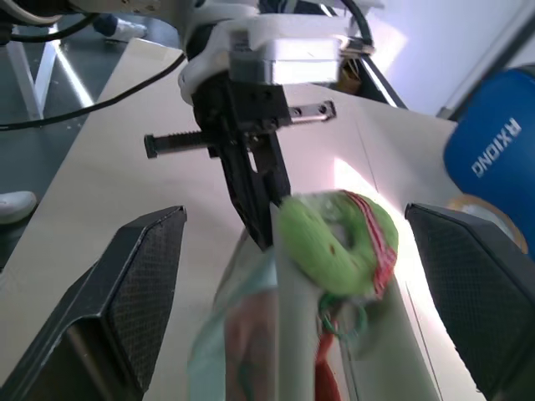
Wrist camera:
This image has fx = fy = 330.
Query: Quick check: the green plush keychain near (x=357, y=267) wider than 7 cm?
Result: No.
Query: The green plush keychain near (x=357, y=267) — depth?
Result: 10.8 cm.
